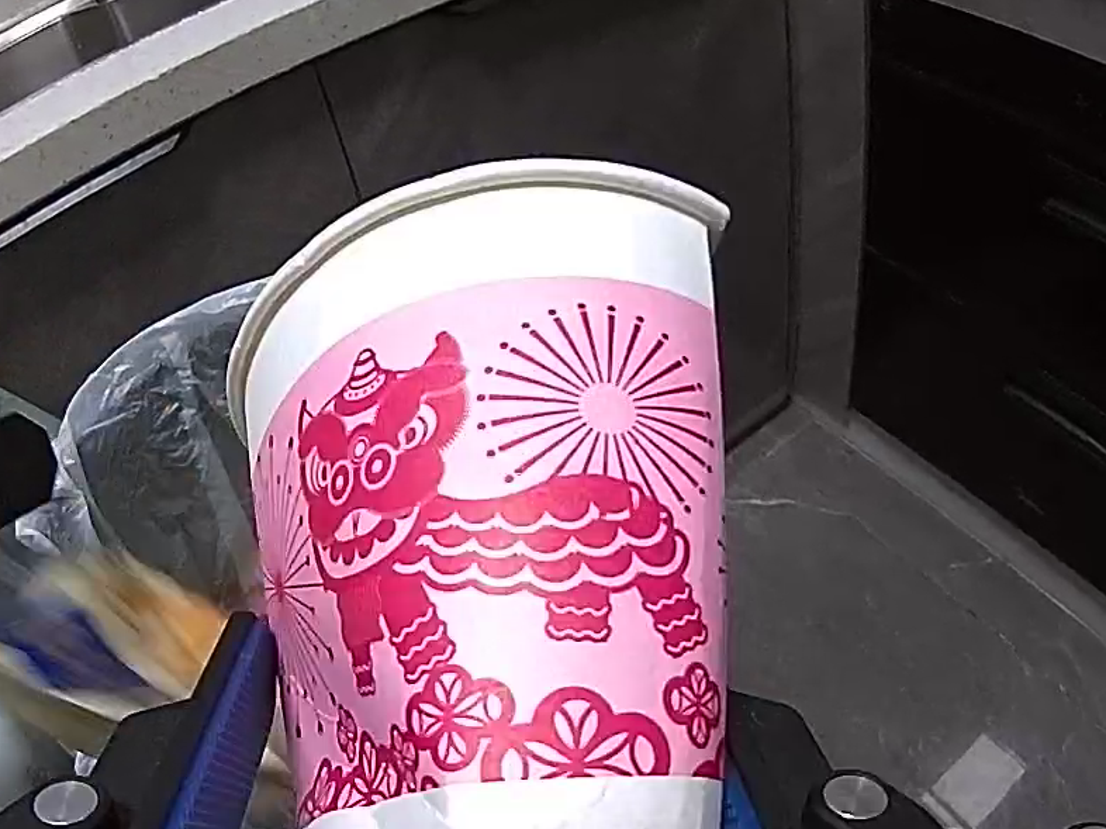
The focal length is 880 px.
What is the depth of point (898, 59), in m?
0.720
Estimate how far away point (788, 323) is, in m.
1.080
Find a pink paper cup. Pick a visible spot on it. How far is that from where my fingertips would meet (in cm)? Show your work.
Where the fingertips would meet: pixel (467, 658), depth ~ 12.9 cm
Pink paper cup: pixel (473, 394), depth ~ 9.1 cm
Forward = object depth - fingertip depth = 9.1 - 12.9 = -3.8 cm
Right of the fingertips ~ 0.0 cm
Down from the fingertips ~ -3.9 cm
Straight-line distance = sqrt(forward**2 + right**2 + down**2) = sqrt((-3.8)**2 + 0.0**2 + (-3.9)**2) = 5.4 cm
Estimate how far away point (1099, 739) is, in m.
0.758
